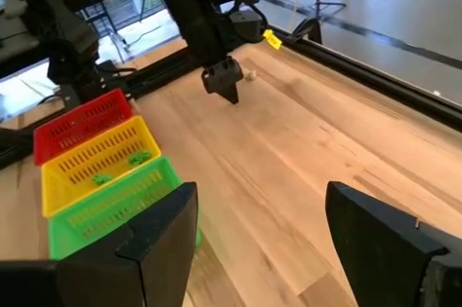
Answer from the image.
<question>For moving the yellow tray @ (99, 158) to the green tray @ (101, 212), state the direction in the image: up or down.</question>
<answer>down</answer>
<question>Camera stays still; the yellow tray @ (99, 158) moves. Right or left to be horizontally centred?</question>
<answer>right</answer>
<question>The gripper won't move. Which way, right or left in this image, does the green tray @ (101, 212) have to travel to get in line with it?</question>
<answer>right</answer>
<question>If the gripper travels 70 cm the way it's pointing, do its fingertips stop short of the point level with the yellow tray @ (99, 158)? Write 1 for yes and 0 for no.</question>
<answer>0</answer>
